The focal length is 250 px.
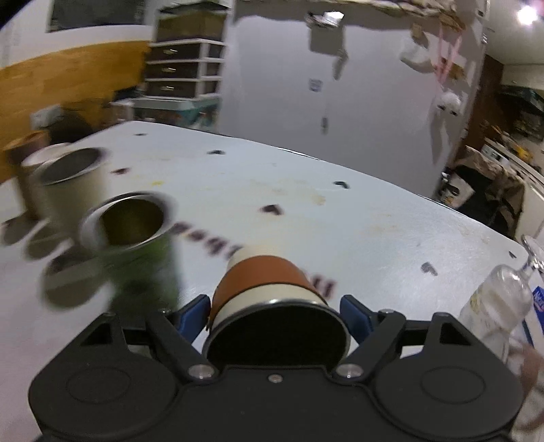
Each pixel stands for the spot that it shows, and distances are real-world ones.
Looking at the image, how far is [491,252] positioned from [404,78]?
0.80m

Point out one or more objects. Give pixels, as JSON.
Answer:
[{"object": "cup", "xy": [269, 282]}, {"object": "clear glass", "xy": [496, 306]}]

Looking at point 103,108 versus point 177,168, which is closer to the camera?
point 177,168

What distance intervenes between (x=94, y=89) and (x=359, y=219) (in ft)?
4.46

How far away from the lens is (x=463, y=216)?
45.3cm

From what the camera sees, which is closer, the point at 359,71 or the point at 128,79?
the point at 359,71

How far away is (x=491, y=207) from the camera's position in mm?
842

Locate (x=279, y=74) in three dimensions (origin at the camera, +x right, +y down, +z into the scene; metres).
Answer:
(0.004, -0.727, 0.967)

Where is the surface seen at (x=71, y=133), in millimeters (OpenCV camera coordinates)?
(-850, -424, 713)

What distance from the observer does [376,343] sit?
0.07 meters

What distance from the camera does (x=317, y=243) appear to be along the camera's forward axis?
0.30m

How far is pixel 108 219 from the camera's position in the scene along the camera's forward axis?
0.573 ft

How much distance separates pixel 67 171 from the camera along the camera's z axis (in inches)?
7.78

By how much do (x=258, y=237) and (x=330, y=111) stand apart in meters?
0.92

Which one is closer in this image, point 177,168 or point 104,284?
point 104,284

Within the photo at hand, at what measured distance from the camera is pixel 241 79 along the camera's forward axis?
3.389ft

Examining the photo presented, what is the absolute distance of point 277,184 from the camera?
41.1 cm

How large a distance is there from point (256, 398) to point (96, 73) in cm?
146.3
